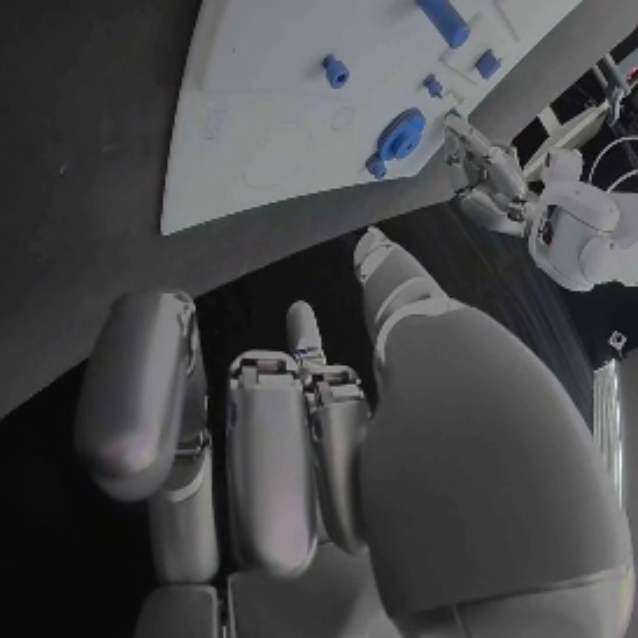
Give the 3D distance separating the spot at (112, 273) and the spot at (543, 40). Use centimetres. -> Roughly 52.9 cm.
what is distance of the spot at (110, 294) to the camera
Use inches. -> Somewhere near 9.5 in.
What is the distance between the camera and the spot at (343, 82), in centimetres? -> About 17.2 cm from the camera.
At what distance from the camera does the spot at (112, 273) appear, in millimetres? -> Approximately 226 mm.
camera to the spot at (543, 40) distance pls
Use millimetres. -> 288 mm from the camera.
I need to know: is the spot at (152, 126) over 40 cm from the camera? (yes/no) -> no
